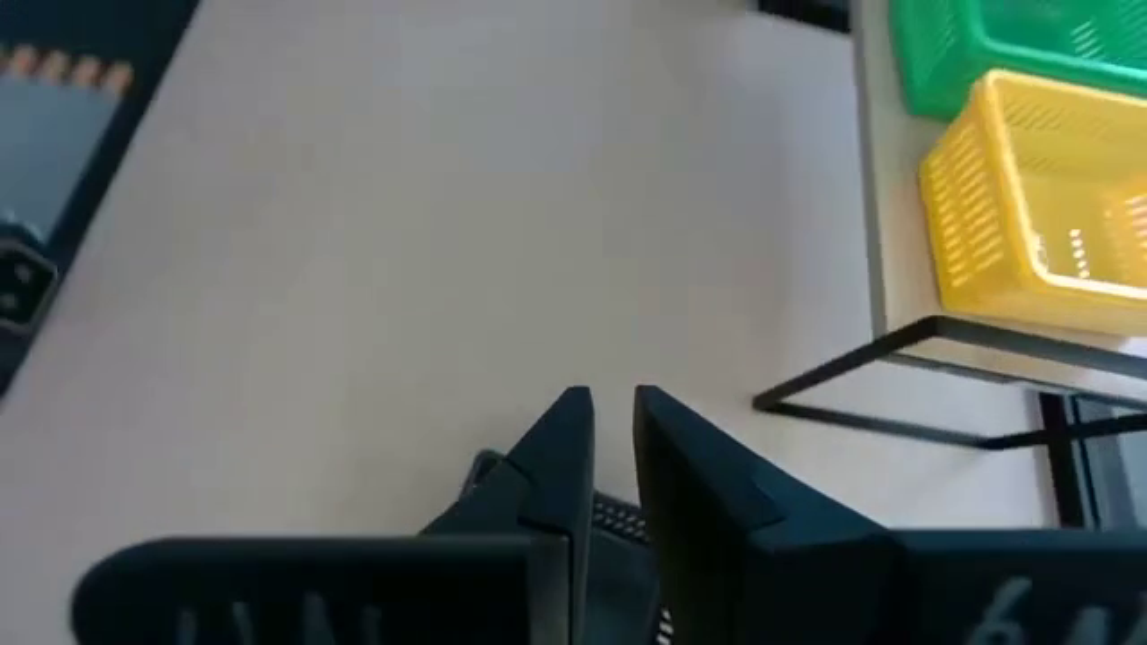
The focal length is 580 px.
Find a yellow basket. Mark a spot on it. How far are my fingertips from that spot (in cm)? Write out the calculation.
Where the fingertips would meet: at (628, 421), depth ≈ 10.9 cm
Yellow basket: at (1033, 171), depth ≈ 32.1 cm
Ahead = object depth - fingertip depth = 32.1 - 10.9 = 21.2 cm
Right of the fingertips ≈ 24.7 cm
Down from the fingertips ≈ -10.3 cm
Total distance = sqrt(ahead^2 + right^2 + down^2) = sqrt(21.2^2 + 24.7^2 + (-10.3)^2) = 34.1 cm
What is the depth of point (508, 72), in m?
0.501
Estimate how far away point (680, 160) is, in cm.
50.1
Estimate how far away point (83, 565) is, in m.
0.324
